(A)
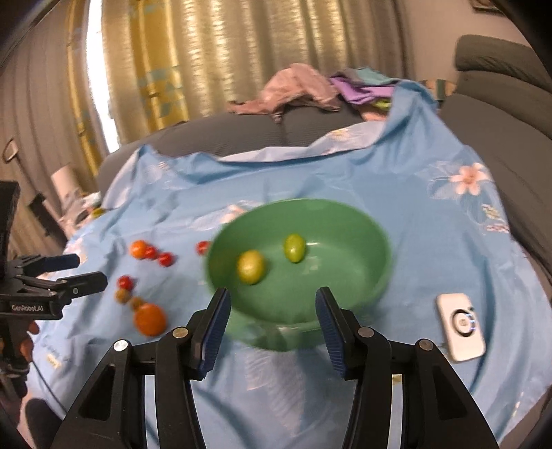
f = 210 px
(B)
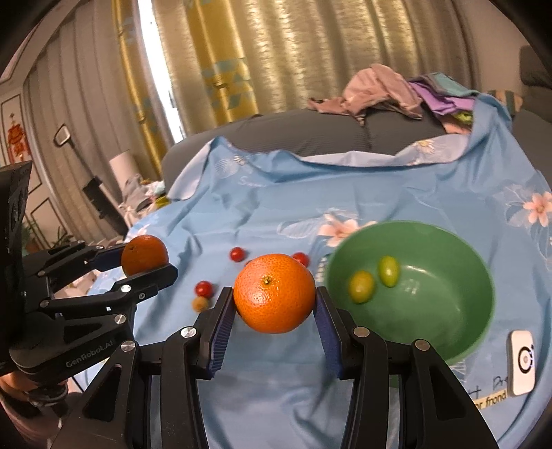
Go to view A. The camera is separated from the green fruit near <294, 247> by 30 cm.
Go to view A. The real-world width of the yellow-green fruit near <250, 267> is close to 4 cm.
